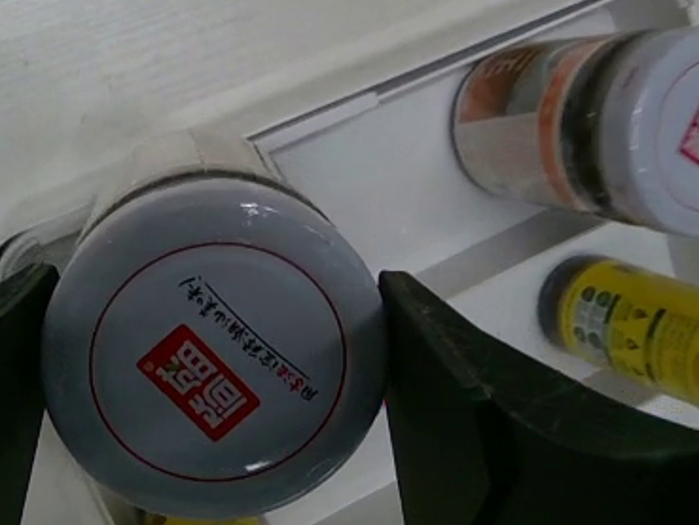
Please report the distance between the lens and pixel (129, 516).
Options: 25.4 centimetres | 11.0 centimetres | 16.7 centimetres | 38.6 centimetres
25.4 centimetres
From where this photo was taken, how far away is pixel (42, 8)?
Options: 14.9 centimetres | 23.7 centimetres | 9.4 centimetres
23.7 centimetres
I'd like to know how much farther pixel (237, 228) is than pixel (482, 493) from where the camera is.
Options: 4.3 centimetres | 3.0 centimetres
3.0 centimetres
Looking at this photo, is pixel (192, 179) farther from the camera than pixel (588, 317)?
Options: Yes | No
No
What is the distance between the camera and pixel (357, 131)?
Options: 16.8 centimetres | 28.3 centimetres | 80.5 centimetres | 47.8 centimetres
28.3 centimetres
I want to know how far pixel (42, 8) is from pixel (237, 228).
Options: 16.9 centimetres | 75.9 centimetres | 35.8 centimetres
16.9 centimetres
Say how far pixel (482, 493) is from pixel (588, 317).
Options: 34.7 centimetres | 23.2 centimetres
23.2 centimetres
